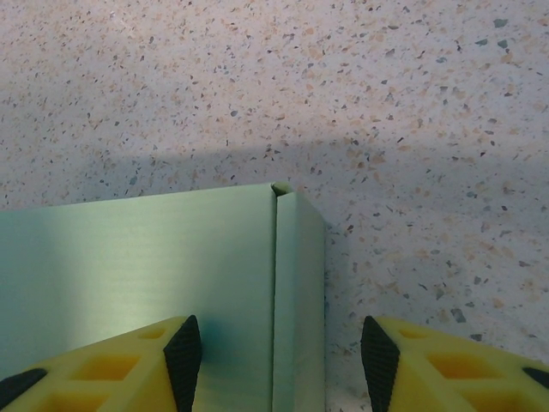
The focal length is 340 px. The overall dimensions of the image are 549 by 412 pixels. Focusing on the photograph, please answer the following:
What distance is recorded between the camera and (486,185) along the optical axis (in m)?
0.111

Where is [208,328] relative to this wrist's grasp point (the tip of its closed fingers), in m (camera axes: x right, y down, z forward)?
(-0.020, -0.001, 0.001)

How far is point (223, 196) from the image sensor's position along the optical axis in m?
0.099

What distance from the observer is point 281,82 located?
15.0 centimetres

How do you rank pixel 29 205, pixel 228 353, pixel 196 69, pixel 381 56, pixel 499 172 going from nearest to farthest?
pixel 228 353, pixel 499 172, pixel 381 56, pixel 196 69, pixel 29 205

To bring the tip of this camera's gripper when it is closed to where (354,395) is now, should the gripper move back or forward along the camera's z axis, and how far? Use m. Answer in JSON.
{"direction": "forward", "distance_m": 0.019}

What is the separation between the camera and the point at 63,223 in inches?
4.84

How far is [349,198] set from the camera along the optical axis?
12.7 centimetres

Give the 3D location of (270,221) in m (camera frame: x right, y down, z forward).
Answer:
(-0.001, 0.003, 0.092)

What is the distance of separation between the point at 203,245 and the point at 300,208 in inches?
1.20

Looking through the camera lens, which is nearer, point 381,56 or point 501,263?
point 501,263

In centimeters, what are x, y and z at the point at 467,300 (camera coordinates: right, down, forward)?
(6.1, 2.9, 10.6)

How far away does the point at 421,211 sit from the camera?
117mm

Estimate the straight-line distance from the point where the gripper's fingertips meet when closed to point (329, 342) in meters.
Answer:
0.034

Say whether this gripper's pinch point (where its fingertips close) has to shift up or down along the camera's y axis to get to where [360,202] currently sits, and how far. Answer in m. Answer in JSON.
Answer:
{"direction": "up", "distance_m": 0.037}

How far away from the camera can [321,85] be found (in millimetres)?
143

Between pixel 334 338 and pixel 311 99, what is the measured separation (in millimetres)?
96

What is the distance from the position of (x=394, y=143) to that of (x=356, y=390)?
8.9cm

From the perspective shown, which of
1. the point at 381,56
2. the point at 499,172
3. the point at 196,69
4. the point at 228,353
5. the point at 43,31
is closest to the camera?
the point at 228,353

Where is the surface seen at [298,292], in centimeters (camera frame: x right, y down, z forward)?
(0.6, 2.2, 9.0)

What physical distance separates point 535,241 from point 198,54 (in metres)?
0.167

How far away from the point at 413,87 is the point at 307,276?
85 mm

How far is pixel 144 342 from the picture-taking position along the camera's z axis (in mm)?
74

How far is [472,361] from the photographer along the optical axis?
0.068 meters

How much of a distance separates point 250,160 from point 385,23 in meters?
0.080

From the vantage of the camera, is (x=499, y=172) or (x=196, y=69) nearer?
(x=499, y=172)

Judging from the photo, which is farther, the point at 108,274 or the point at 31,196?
the point at 31,196
